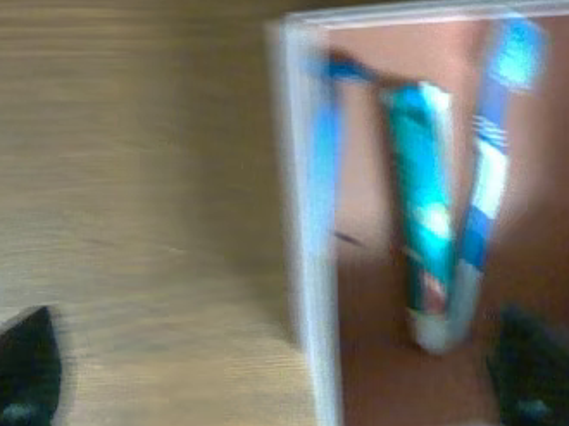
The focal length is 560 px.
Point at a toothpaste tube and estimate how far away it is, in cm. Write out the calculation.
Pixel: (419, 106)
Endpoints: (415, 83), (429, 350)
Apparent size = √((429 − 415)² + (350 − 83)²) = 267 px
Actual size ≈ 15.0 cm
Distance = focal length × actual size ÷ apparent size = 560 × 15.0 ÷ 267 = 31.5 cm
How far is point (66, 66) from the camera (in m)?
0.288
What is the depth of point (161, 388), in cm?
32.1
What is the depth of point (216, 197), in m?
0.307
